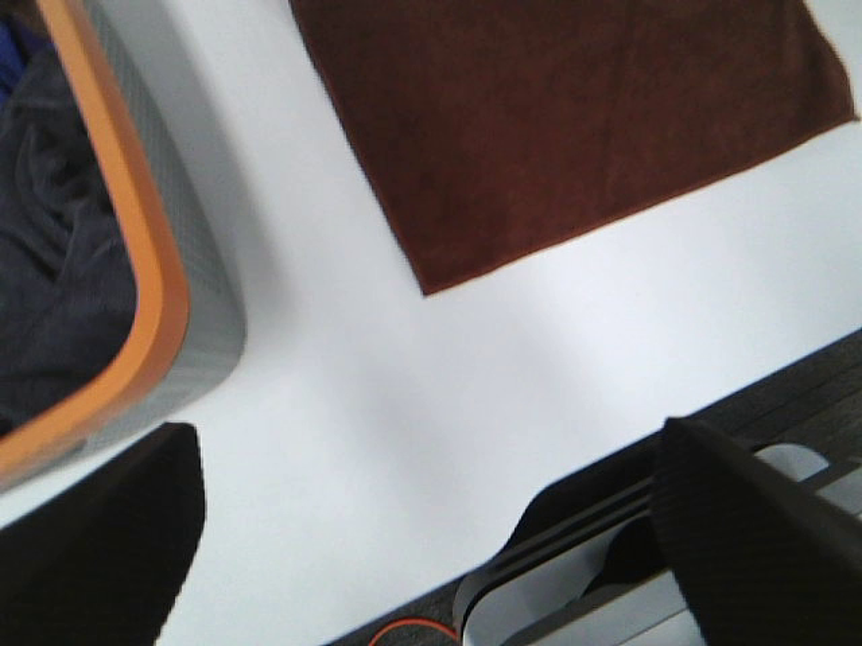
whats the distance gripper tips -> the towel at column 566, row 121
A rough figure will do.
about 0.38 metres
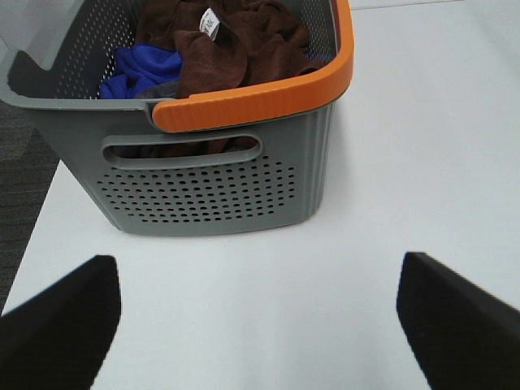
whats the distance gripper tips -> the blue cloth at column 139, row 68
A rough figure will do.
about 0.40 metres
